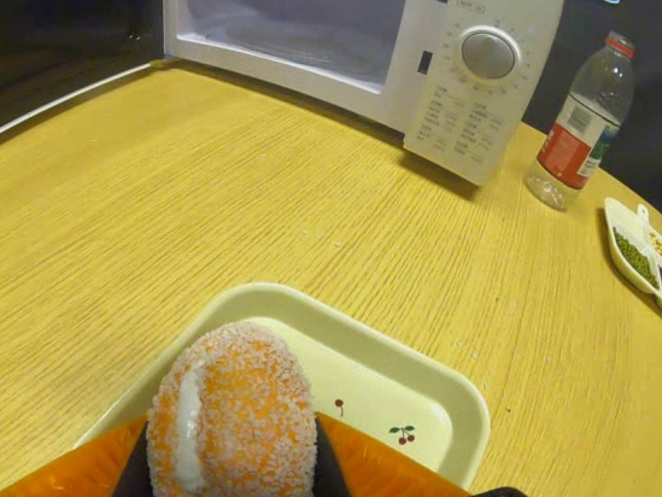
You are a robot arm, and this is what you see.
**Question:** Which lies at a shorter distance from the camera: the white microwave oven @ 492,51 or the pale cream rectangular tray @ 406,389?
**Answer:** the pale cream rectangular tray

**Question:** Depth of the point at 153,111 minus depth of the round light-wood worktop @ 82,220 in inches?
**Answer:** 4.4 in

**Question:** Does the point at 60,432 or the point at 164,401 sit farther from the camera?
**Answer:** the point at 60,432

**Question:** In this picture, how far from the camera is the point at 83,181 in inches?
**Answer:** 9.5 in

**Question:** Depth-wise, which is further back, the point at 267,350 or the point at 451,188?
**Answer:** the point at 451,188

